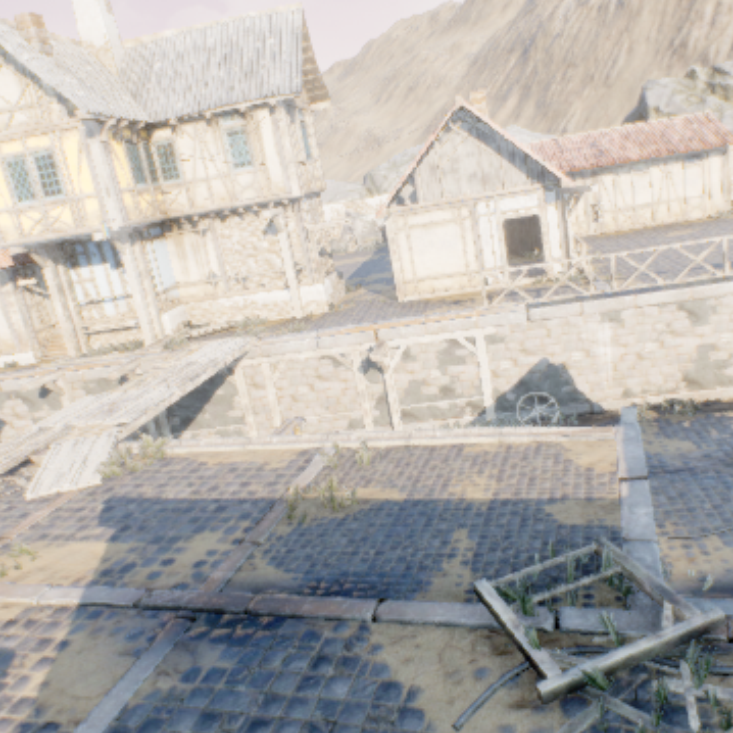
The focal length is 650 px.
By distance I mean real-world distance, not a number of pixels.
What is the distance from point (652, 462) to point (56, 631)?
501 inches

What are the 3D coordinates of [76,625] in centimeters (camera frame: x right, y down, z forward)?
(-319, 285, 755)

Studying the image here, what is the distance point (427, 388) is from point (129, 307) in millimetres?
10427

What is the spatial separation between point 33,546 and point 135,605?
2.93 meters

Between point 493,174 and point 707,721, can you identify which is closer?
point 707,721

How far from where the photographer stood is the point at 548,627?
5.97 metres

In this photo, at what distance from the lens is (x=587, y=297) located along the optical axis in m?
17.9

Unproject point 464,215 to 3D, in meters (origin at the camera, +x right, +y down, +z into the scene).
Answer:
(3.21, -4.93, 20.79)

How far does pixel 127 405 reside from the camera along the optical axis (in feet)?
48.5

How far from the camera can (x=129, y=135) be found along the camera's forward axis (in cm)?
1860

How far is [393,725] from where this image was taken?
5356 mm

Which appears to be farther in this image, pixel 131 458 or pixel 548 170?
pixel 548 170

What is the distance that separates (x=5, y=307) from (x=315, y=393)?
11.4m

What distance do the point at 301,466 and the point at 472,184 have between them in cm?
1306

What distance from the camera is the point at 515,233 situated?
2618cm

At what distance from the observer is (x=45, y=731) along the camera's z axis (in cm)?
609

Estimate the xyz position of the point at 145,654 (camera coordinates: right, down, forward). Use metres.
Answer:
(-2.19, 2.87, 6.82)

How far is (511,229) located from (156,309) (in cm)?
1406

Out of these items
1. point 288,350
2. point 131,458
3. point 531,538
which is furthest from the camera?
point 288,350

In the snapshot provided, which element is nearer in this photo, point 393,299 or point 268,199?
point 268,199

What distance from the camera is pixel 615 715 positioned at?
501cm

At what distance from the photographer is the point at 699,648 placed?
520cm

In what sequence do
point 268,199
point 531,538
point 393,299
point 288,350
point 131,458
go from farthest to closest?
point 393,299 → point 268,199 → point 288,350 → point 131,458 → point 531,538
